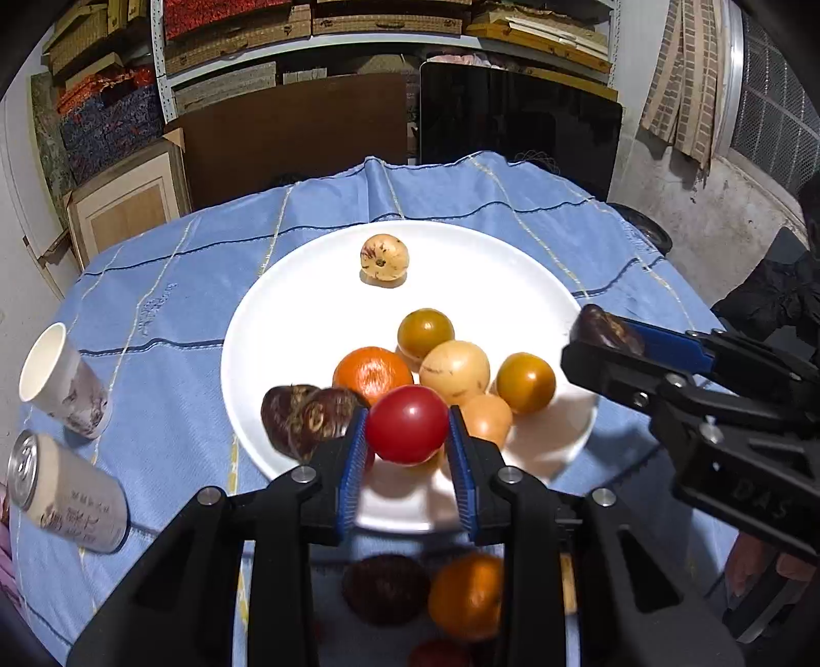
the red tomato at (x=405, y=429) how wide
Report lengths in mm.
I'd estimate 30 millimeters.

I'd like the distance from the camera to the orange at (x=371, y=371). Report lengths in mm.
Roughly 163 millimeters.

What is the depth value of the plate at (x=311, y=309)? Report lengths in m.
0.244 meters from the camera.

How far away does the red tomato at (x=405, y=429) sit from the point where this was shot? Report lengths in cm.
Its depth is about 10.3 centimeters.

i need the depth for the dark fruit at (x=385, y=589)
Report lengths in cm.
Maybe 11.2 centimeters.

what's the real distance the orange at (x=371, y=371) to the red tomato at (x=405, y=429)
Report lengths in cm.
It comes to 6.4 centimeters.

